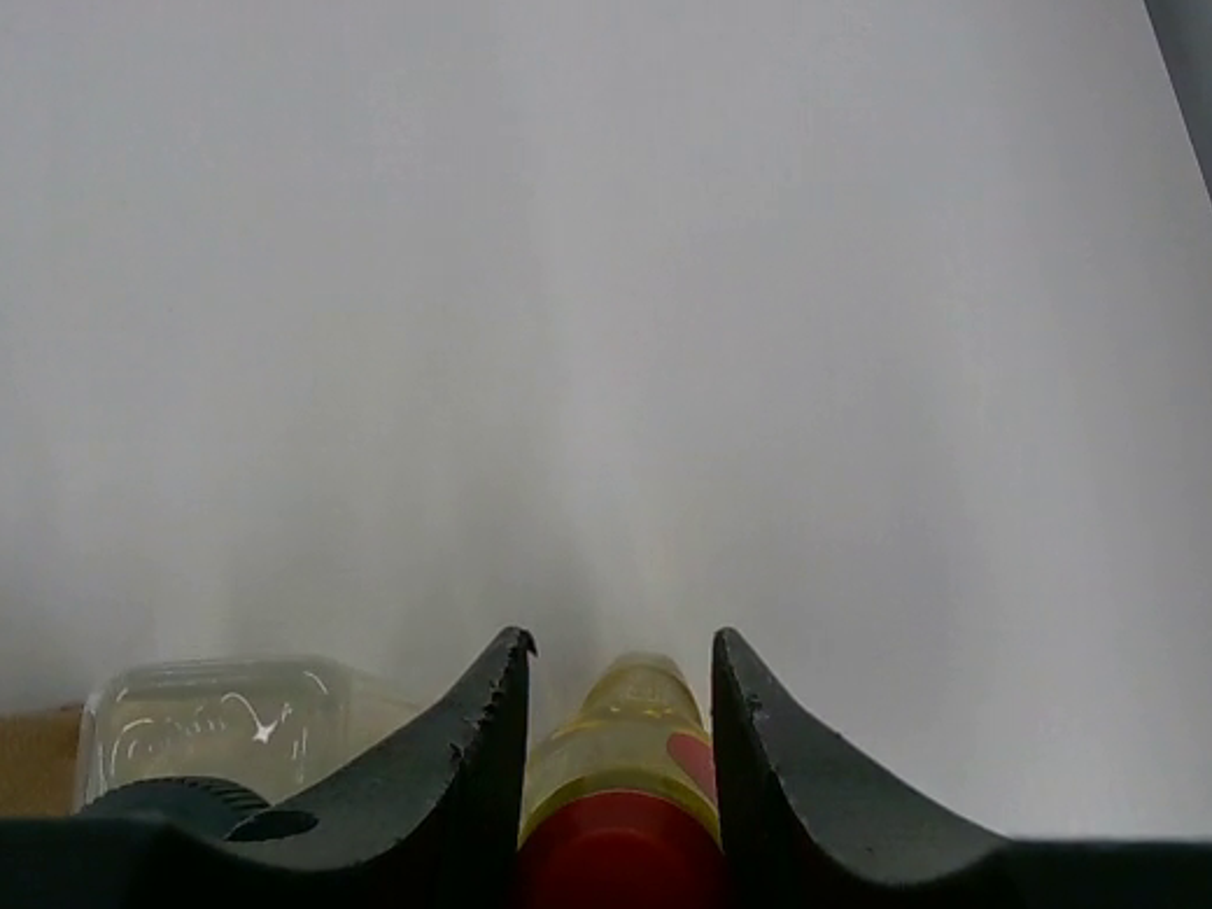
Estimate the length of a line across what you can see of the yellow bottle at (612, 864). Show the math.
Physical size ≈ 2.3 cm
Edge pixels: (518, 864), (723, 864)
Apparent size = 723 − 518 = 205 px
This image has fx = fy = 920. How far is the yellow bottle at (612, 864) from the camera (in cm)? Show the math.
Depth = focal length × physical size ÷ apparent size = 920 × 2.3 ÷ 205 = 10.3 cm
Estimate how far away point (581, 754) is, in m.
0.125
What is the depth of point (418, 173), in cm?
36.7
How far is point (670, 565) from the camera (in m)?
0.325
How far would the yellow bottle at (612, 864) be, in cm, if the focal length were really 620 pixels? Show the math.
Depth = focal length × physical size ÷ apparent size = 620 × 2.3 ÷ 205 = 7.0 cm
